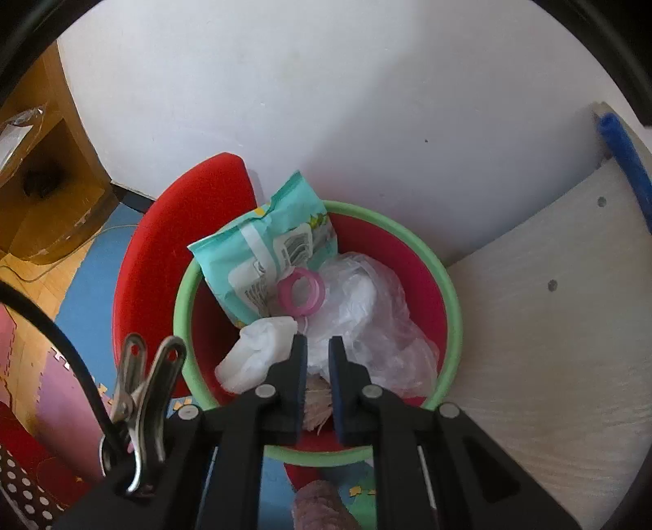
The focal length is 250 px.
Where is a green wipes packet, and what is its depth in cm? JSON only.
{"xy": [252, 252], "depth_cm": 18.5}
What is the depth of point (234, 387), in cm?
18.0
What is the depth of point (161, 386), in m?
0.066
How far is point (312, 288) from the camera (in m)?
0.226
